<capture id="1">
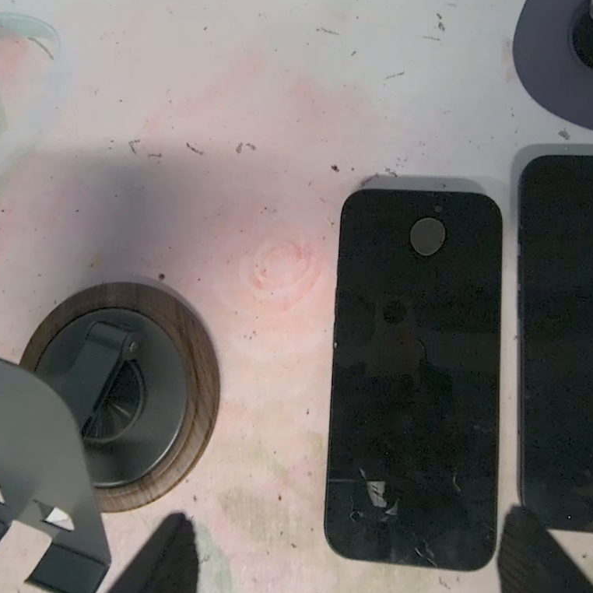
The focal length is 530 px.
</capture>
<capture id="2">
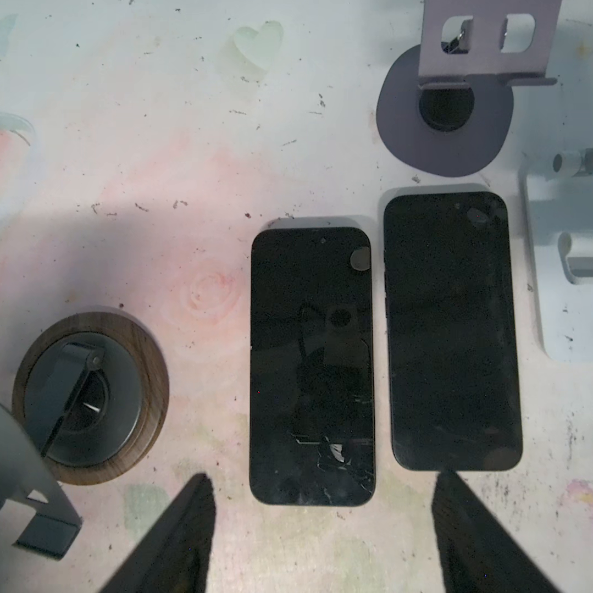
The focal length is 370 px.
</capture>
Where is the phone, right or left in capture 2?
right
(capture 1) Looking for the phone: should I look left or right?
right
